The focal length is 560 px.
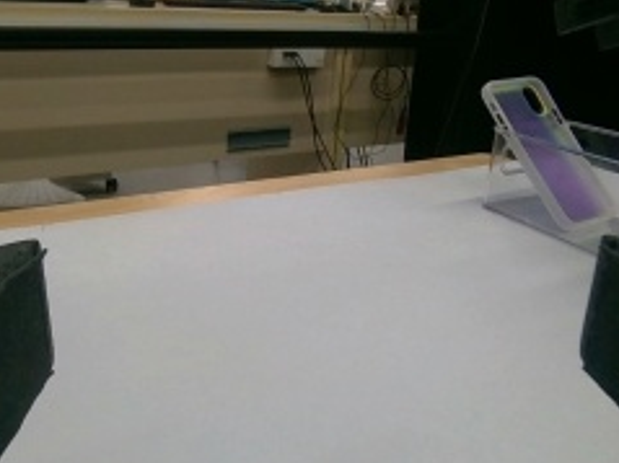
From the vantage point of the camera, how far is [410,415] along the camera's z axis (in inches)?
10.06

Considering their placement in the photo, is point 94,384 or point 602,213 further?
point 602,213

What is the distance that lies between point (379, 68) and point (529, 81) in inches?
51.83

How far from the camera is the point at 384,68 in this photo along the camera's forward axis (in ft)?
5.914

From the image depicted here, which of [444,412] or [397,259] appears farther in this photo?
[397,259]

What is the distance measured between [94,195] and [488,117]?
143.5 centimetres

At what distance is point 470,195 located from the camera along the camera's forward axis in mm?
554

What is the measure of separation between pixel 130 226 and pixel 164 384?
0.195 meters

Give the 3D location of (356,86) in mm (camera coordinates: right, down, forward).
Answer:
(142, -453, 1771)

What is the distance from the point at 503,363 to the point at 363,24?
1.542m

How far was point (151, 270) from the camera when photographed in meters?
0.362

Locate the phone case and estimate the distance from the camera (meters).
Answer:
(550, 159), 0.471 meters

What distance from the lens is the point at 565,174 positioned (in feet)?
1.539

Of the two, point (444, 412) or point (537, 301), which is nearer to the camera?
point (444, 412)

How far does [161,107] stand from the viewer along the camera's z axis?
1484 millimetres

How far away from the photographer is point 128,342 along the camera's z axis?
0.285 meters

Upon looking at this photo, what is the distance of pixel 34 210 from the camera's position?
1.608 ft

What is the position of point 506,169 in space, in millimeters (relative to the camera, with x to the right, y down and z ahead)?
(171, -55, 509)
